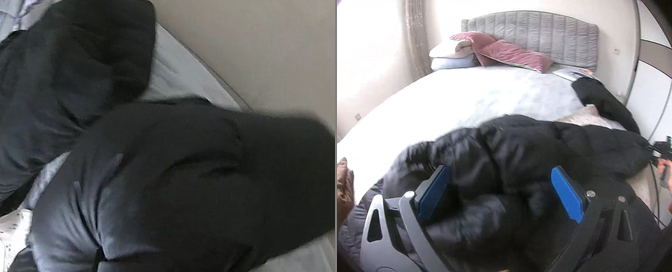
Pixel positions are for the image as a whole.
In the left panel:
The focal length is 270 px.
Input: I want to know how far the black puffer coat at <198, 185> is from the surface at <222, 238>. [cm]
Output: Approx. 1.8 cm.
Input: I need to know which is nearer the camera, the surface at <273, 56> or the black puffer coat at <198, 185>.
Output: The black puffer coat at <198, 185>.
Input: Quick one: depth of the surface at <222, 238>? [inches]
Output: Approx. 3.0 in.
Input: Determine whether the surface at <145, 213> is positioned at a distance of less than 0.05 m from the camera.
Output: No.
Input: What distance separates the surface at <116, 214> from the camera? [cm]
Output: Approx. 8.3 cm.
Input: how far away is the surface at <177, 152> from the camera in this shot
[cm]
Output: Approx. 8.8 cm.
